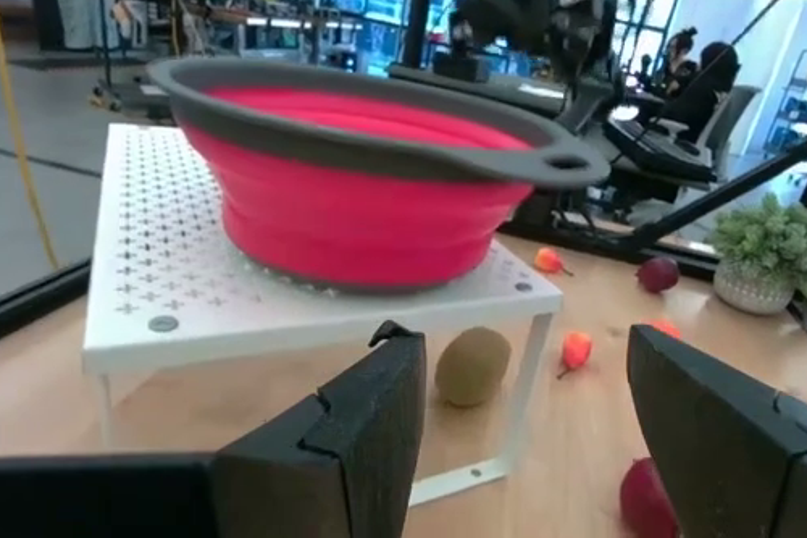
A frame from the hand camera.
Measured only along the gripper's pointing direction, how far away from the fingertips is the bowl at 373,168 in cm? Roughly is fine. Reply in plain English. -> Around 9 cm forward.
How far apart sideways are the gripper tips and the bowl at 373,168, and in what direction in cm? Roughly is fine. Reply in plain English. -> It comes to 5 cm to the left.
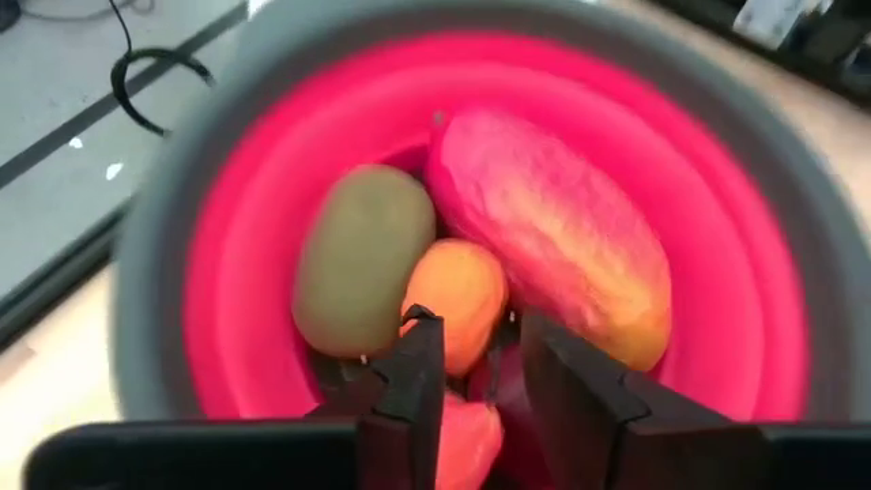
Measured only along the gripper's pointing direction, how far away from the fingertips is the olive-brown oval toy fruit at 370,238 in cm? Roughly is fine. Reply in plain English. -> Around 4 cm forward.
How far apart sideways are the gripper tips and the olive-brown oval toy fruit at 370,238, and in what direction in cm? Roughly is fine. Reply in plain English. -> It comes to 3 cm to the left.
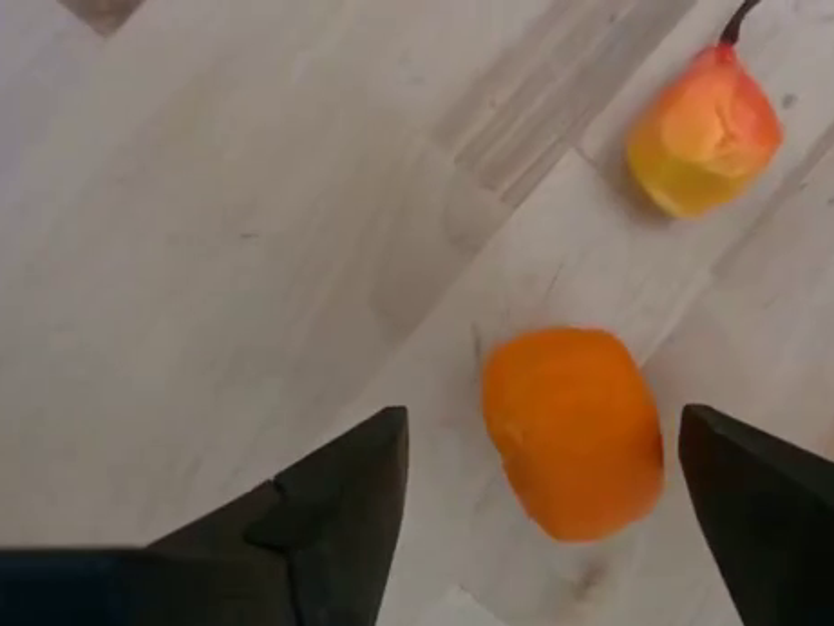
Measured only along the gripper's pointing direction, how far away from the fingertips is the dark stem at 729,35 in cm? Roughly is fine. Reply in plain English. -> Around 6 cm forward.
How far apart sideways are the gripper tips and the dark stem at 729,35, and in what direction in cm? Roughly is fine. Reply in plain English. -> It comes to 5 cm to the right.
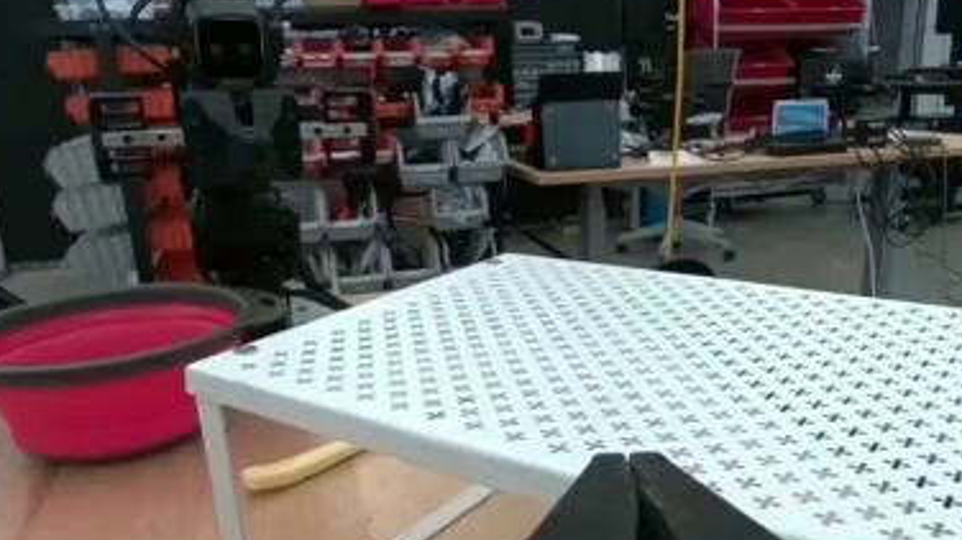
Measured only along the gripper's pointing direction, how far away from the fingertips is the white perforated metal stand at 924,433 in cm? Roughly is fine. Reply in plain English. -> Around 13 cm forward.
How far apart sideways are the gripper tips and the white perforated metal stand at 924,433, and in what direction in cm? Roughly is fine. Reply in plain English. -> It comes to 11 cm to the right.
